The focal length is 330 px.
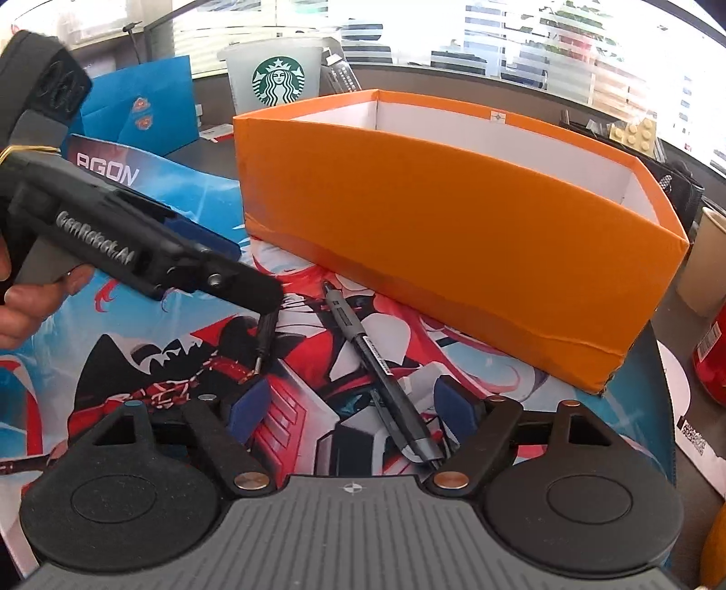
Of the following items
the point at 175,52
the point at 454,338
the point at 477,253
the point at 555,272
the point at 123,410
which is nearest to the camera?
the point at 123,410

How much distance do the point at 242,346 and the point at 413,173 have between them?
0.132 meters

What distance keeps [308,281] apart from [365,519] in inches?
7.64

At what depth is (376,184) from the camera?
6.69 inches

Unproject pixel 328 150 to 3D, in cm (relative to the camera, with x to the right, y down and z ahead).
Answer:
(-1.2, -8.4, 17.6)

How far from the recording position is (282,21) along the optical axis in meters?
0.882

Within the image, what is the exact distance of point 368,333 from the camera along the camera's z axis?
0.195 metres

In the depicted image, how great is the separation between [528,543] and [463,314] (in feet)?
0.497

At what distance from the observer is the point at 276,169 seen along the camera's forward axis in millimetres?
211

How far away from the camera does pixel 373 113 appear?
0.342 m

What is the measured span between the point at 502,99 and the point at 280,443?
1.603 ft

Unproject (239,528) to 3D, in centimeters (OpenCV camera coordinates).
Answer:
(-1.7, 3.6, 4.3)

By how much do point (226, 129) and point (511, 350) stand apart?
0.711m

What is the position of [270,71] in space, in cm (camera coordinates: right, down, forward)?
(-10.2, -29.5, 35.4)

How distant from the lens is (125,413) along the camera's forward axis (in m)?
0.074

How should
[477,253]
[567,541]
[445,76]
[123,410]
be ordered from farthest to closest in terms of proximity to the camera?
[445,76] → [477,253] → [123,410] → [567,541]

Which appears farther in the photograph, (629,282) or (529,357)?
(529,357)

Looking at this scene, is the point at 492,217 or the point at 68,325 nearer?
the point at 492,217

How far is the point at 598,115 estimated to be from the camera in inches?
12.25

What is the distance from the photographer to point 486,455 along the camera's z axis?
6.4cm

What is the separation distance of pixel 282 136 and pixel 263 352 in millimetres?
132

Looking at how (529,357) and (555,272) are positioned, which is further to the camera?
(529,357)

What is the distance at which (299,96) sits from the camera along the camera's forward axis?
15.54 inches
